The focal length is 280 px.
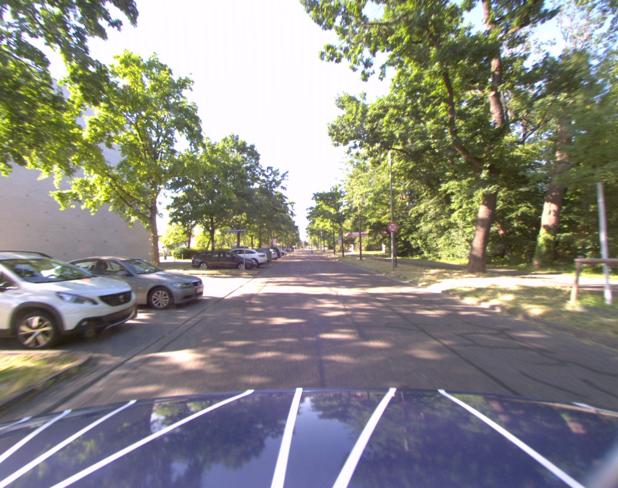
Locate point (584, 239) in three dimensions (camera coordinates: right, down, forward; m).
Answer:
(13.62, -0.20, 14.16)

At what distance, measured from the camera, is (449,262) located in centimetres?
2338

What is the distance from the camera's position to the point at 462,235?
22.0 metres

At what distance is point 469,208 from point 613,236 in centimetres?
625

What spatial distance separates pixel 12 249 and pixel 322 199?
34564 millimetres

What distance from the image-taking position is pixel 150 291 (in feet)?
22.8

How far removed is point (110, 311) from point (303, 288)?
287 inches

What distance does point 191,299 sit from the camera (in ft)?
24.4

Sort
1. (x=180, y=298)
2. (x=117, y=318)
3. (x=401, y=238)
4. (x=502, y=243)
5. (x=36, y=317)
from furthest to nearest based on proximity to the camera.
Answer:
(x=401, y=238)
(x=502, y=243)
(x=180, y=298)
(x=117, y=318)
(x=36, y=317)

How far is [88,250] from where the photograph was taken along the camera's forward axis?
24996 mm

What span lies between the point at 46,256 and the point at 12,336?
24.0 meters

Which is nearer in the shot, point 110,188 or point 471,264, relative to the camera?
point 471,264

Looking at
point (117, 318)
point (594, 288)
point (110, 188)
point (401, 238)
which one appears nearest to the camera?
point (117, 318)

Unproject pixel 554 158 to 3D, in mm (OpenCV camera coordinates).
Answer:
(5596, -1936, 6556)

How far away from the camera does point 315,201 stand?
4393cm

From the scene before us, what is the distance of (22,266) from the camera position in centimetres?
491

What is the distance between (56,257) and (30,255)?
6.19 ft

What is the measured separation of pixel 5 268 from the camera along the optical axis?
15.2 ft

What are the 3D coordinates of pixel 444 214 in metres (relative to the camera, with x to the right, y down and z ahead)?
(12.48, -2.67, 25.99)

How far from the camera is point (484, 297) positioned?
8.33m

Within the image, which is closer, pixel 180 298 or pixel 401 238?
pixel 180 298

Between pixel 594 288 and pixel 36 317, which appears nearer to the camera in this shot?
pixel 36 317

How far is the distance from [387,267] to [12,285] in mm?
18612
